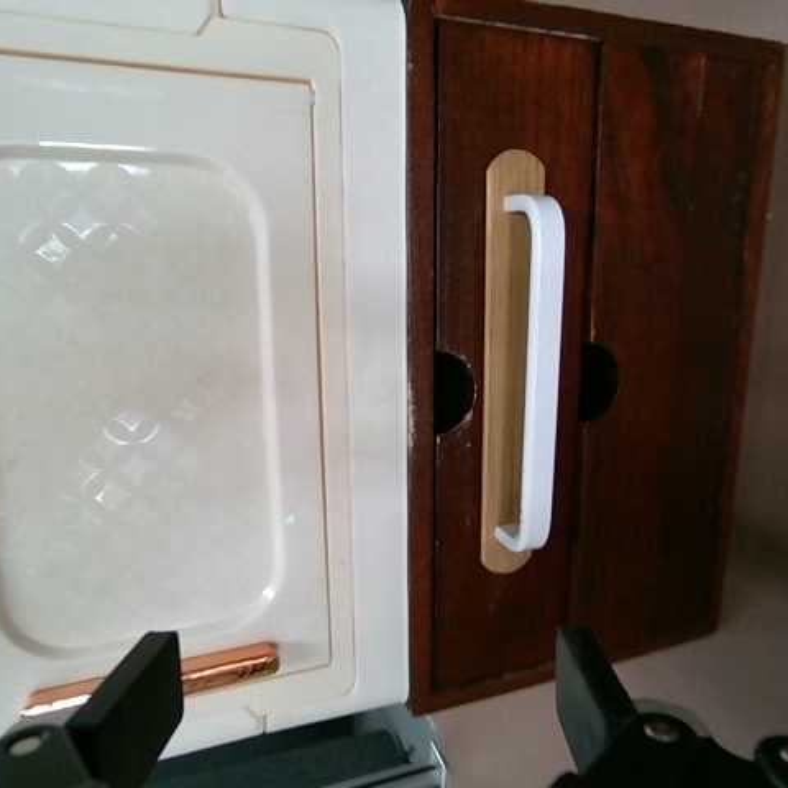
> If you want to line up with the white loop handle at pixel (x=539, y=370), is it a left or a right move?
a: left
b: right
b: right
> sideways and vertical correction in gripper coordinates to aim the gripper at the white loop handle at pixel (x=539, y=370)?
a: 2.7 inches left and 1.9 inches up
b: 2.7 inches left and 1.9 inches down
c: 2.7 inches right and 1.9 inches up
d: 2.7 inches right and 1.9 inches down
c: 2.7 inches right and 1.9 inches up
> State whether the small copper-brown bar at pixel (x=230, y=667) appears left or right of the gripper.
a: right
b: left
b: left
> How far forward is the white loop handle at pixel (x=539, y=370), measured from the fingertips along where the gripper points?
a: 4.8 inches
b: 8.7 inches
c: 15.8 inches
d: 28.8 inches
a: 4.8 inches
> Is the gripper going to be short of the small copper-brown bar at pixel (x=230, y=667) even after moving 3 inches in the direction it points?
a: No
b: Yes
b: Yes
